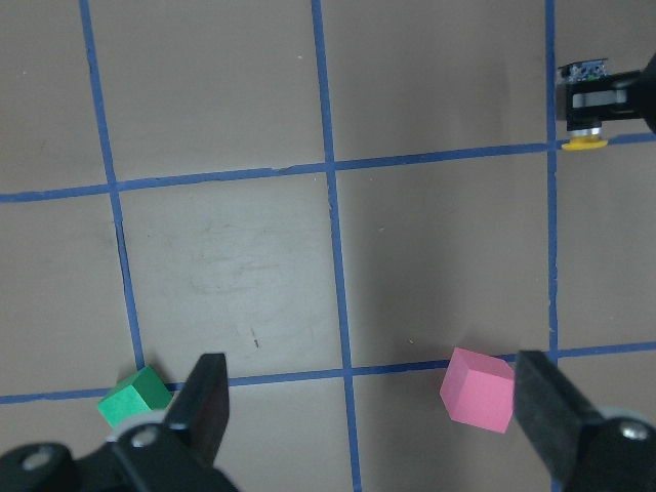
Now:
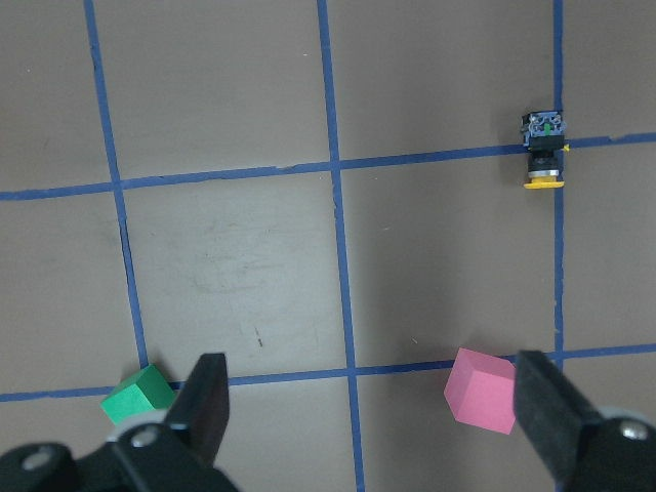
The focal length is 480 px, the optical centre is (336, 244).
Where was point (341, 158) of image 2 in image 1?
[336, 159]
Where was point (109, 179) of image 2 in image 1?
[105, 181]
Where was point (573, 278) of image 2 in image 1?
[567, 277]
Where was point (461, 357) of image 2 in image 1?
[457, 356]
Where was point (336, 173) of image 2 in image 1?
[331, 174]
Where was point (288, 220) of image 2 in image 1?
[284, 221]
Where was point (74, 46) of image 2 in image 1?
[70, 49]
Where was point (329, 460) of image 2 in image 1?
[326, 461]
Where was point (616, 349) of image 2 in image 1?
[610, 347]
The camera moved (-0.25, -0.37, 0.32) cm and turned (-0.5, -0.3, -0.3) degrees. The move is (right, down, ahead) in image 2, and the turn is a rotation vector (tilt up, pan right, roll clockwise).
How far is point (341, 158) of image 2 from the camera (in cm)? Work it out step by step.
Same point in image 1: (336, 159)
Lens distortion: small
Without the rotation = (336, 159) rotated by (0.5, 0.3, 0.3) degrees = (339, 155)
Parallax in y = 155 − 158 = -3 px, too small to triangulate
Depth ≈ 51.2 cm
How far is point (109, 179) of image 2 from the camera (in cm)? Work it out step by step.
Same point in image 1: (105, 181)
Lens distortion: small
Without the rotation = (105, 181) rotated by (0.5, 0.3, 0.3) degrees = (108, 176)
Parallax in y = 176 − 179 = -3 px, too small to triangulate
Depth ≈ 51.8 cm
